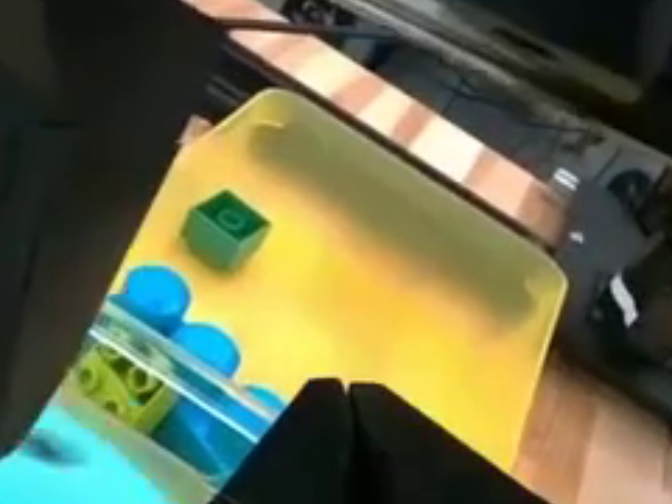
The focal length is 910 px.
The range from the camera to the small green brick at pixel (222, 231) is 45 cm.
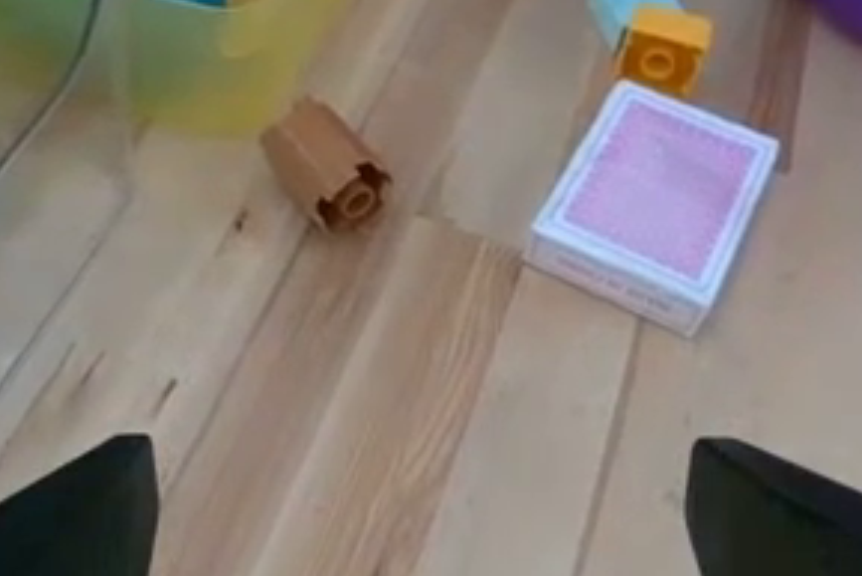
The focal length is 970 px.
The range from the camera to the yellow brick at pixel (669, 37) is 38 cm.
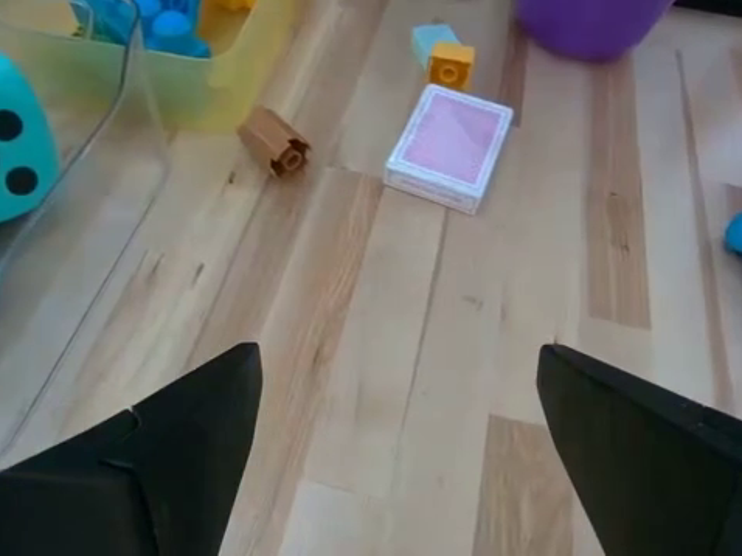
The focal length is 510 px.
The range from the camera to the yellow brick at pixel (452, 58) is 37 cm.
